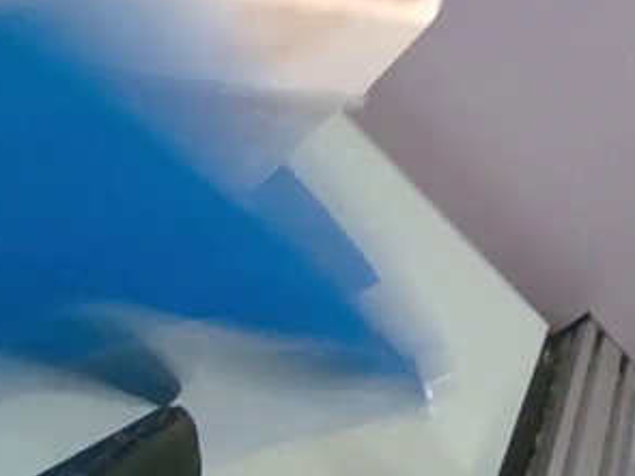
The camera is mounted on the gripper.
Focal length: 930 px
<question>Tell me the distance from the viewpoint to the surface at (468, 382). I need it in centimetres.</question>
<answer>55.9 centimetres</answer>
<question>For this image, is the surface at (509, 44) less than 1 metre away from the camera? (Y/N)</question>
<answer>Y</answer>
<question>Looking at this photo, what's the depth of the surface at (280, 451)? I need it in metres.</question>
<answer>0.433 metres</answer>
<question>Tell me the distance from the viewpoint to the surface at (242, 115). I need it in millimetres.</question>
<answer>226 millimetres</answer>
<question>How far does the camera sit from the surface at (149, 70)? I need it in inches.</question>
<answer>7.6 inches</answer>
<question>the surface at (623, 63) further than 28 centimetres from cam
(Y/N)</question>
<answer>Y</answer>
